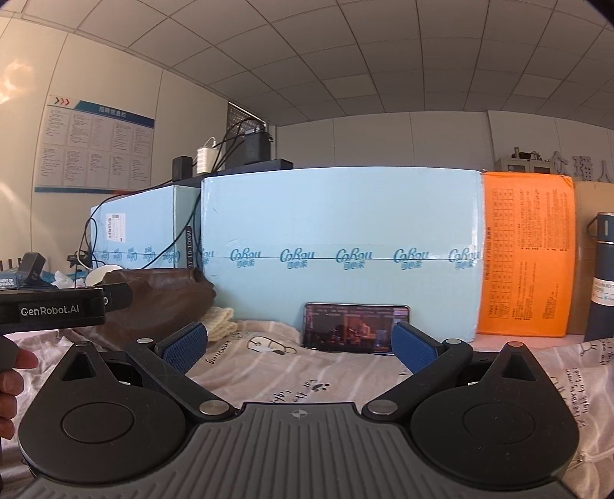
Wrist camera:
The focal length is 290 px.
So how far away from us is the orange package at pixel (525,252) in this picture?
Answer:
Approximately 36.3 cm.
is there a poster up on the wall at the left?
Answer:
yes, there's a poster with printed text on the left wall.
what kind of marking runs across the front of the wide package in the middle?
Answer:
a row of repeated blue logos
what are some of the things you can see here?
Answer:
light blue packages, an orange package, a printed cloth, cables, a wall poster
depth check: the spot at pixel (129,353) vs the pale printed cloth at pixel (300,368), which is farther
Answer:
The pale printed cloth at pixel (300,368).
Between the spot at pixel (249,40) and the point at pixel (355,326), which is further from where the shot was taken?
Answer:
The spot at pixel (249,40).
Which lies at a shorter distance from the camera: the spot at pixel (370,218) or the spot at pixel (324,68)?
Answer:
The spot at pixel (370,218).
